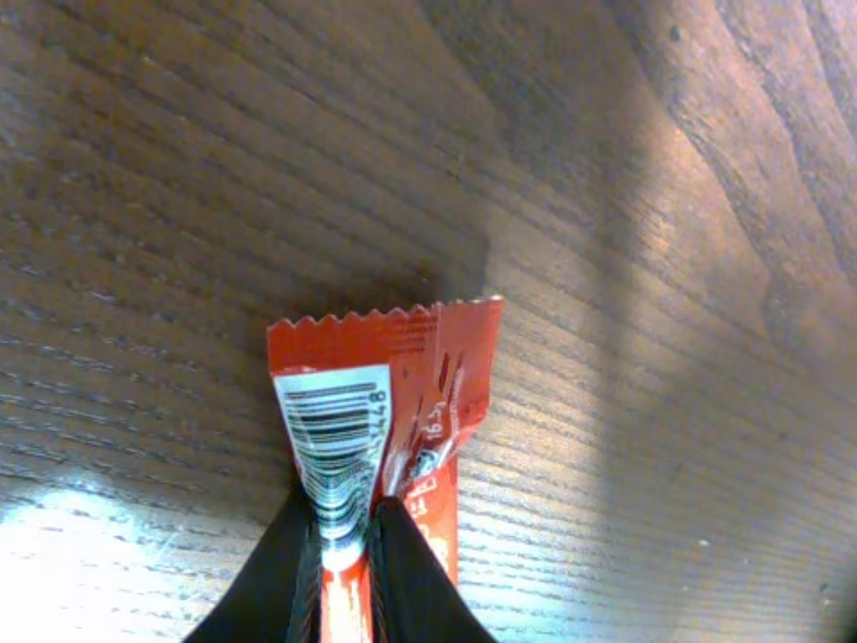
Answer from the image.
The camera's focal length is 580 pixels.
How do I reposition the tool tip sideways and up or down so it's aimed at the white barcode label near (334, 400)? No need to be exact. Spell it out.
zero centimetres to the left and three centimetres up

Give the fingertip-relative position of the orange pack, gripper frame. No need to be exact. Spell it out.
one centimetre to the right, three centimetres up and zero centimetres back

